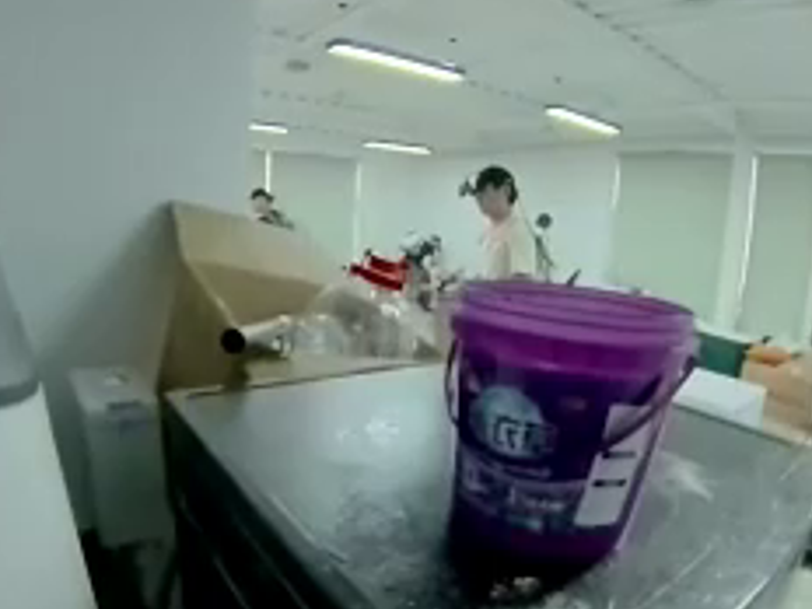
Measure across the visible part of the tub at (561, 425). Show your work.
Real size ~ 12.5 cm
Edge pixels: (456, 433), (655, 444)
Size in the image = sqrt((655 - 456)**2 + (444 - 433)**2) = 199 px
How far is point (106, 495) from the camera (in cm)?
102.7
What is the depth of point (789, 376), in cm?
346.7
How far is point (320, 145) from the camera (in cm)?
535.7
